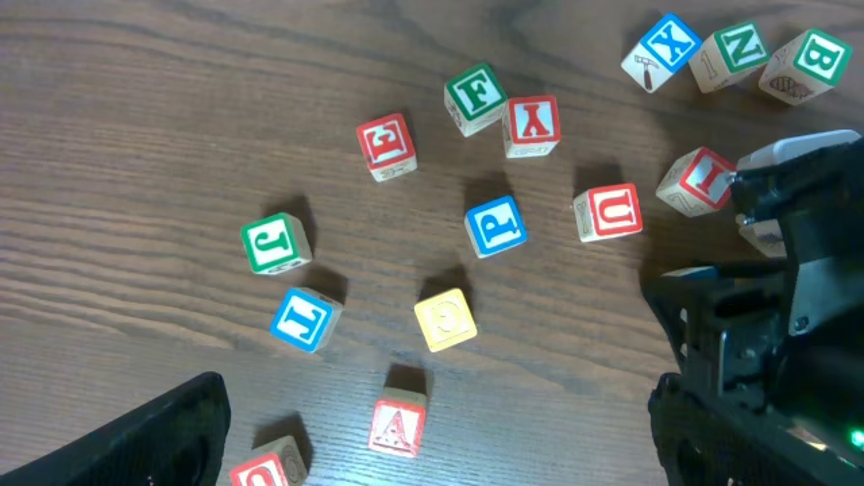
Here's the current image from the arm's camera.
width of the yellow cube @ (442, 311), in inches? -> 1.2 inches
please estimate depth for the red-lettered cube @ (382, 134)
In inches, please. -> 10.7 inches
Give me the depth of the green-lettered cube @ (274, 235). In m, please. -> 0.266 metres
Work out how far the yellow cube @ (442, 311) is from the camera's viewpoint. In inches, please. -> 10.3 inches
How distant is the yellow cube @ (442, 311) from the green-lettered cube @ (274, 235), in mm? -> 111 millimetres
